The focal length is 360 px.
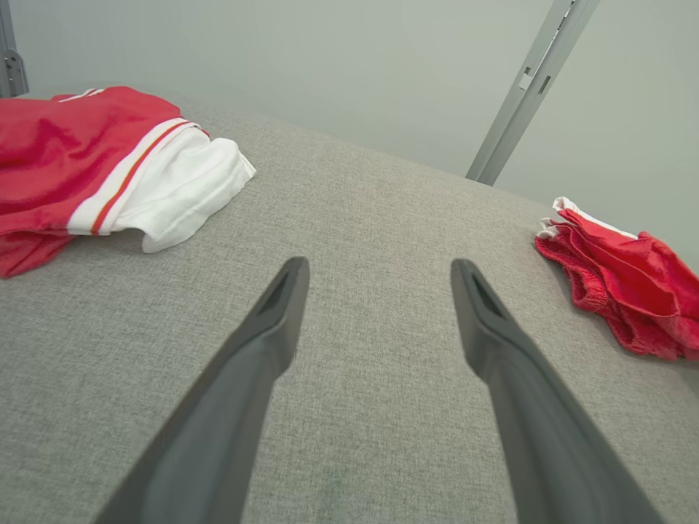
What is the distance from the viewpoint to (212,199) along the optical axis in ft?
0.817

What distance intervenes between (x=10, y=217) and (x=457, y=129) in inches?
28.69

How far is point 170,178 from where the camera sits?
246 millimetres

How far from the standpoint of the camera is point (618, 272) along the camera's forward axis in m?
0.278

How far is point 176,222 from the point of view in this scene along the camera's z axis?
0.219 m

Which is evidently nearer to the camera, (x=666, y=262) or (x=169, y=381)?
(x=169, y=381)

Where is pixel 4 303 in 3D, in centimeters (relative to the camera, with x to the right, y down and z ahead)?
(-17.0, 2.0, 17.6)

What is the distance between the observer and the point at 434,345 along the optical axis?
0.740 feet

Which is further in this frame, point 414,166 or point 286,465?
point 414,166

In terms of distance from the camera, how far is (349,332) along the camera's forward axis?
0.217 meters

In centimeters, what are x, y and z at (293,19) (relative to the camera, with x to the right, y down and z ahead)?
(-10.2, -44.6, 63.5)

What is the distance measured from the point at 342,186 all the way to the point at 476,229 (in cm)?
13.9

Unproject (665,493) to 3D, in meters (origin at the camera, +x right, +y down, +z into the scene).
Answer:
(0.187, 0.138, 0.197)

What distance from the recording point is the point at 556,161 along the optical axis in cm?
76.0

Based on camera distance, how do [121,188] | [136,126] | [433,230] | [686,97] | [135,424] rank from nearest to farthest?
[135,424], [121,188], [136,126], [433,230], [686,97]

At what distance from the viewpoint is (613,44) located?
2.013 ft

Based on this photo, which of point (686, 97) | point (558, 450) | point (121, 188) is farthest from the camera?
point (686, 97)

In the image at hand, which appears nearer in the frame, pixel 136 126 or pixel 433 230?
pixel 136 126

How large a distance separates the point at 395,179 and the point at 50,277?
30.8 cm

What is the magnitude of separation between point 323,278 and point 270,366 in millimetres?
165

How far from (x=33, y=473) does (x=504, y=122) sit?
820mm

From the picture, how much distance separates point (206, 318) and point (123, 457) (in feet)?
0.238

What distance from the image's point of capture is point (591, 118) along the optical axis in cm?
69.7
